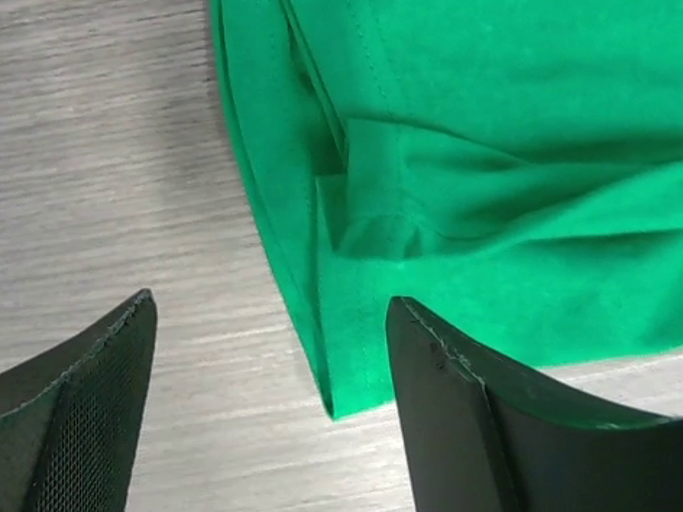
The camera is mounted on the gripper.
how much distance between gripper fingers and the green t-shirt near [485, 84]
Round it.
Roughly 9 centimetres.
